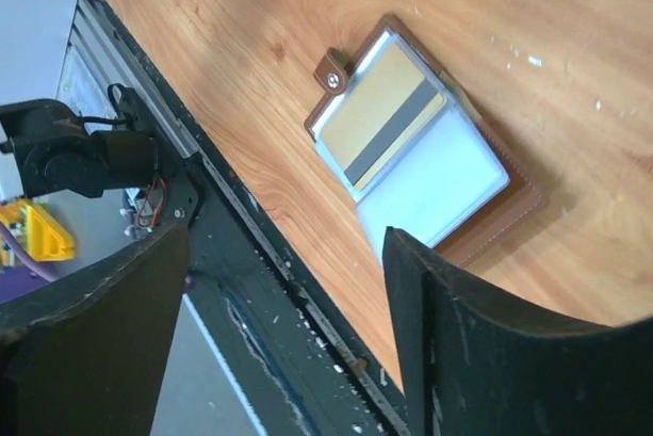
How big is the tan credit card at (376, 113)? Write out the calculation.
Real size: about 8.4 cm
Opposite edges: (333, 158), (420, 70)
Size in pixels = sqrt((420 - 333)^2 + (158 - 70)^2) = 124 px
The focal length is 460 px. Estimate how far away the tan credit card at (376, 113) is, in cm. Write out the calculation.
Distance = focal length * real size / size in pixels = 460 * 8.4 / 124 = 31.2 cm
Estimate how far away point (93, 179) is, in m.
0.431
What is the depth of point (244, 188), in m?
0.414
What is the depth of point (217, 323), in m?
0.444
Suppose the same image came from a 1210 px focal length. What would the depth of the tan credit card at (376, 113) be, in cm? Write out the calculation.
Distance = focal length * real size / size in pixels = 1210 * 8.4 / 124 = 82.0 cm
